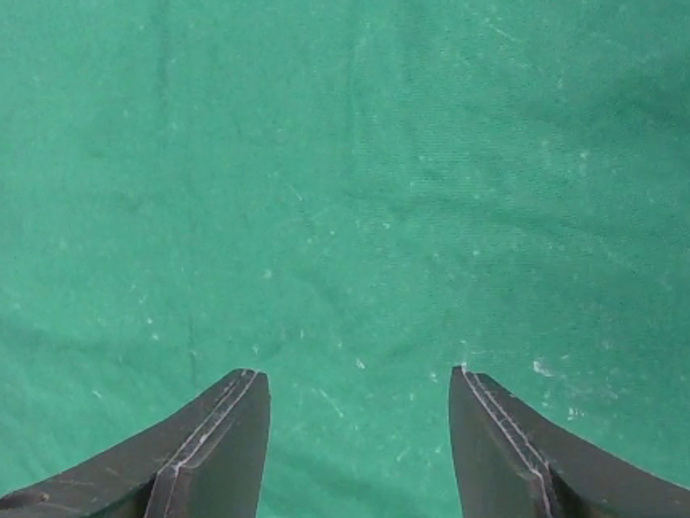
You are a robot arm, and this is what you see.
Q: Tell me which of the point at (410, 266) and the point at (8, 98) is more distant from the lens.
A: The point at (8, 98).
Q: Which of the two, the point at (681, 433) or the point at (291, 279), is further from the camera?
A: The point at (291, 279).
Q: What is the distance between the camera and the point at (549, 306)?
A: About 0.274m.
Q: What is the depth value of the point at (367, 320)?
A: About 0.309m.
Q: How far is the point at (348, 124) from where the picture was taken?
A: About 0.290m.
